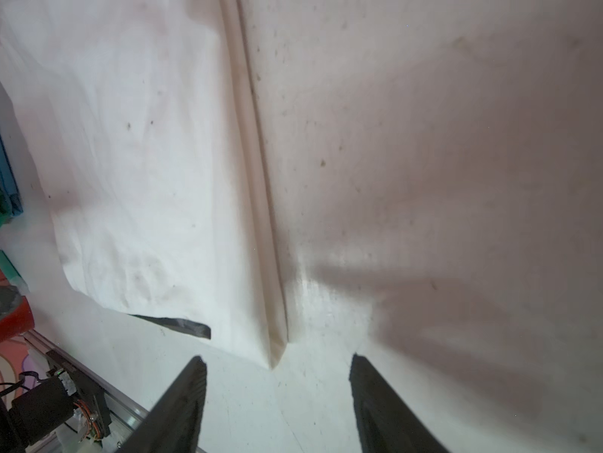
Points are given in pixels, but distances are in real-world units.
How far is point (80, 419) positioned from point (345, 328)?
1.641 feet

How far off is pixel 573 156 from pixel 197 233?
134mm

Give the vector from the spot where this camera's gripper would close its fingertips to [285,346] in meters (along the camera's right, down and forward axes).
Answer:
(0.001, 0.008, 0.038)

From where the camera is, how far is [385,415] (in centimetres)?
6.9

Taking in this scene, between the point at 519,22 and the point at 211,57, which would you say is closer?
the point at 519,22

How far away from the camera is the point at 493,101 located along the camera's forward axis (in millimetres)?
75

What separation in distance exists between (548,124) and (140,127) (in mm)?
153

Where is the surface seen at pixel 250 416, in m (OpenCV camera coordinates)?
(-0.035, 0.118, 0.166)

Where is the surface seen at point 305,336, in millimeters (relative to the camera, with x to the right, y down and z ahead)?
(1, 51, 128)

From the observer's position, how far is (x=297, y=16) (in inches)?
3.52

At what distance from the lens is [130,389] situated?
26.6 cm

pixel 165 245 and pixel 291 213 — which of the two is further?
pixel 165 245

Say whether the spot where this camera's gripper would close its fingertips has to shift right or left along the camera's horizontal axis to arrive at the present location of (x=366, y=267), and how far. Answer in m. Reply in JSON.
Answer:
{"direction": "right", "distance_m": 0.036}

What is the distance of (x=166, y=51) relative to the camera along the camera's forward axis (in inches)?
4.02

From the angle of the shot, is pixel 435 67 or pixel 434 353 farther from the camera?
pixel 434 353

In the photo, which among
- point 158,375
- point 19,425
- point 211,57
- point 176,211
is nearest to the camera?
point 211,57

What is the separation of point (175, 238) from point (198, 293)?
31 millimetres

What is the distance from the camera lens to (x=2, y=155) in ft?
0.93

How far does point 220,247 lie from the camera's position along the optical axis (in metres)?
0.12

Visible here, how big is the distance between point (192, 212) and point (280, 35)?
0.08 m

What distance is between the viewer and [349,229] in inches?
4.05

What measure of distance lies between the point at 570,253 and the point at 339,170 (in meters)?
0.07

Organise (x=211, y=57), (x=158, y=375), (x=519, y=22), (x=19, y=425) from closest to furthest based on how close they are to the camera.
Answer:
(x=519, y=22)
(x=211, y=57)
(x=158, y=375)
(x=19, y=425)

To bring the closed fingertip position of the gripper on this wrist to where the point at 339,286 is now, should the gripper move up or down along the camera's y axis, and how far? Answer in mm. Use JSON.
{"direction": "up", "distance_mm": 26}

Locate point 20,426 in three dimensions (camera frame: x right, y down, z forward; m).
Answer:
(-0.367, 0.245, 0.297)

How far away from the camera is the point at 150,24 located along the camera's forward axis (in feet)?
0.34

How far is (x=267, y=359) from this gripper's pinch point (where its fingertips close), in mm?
31
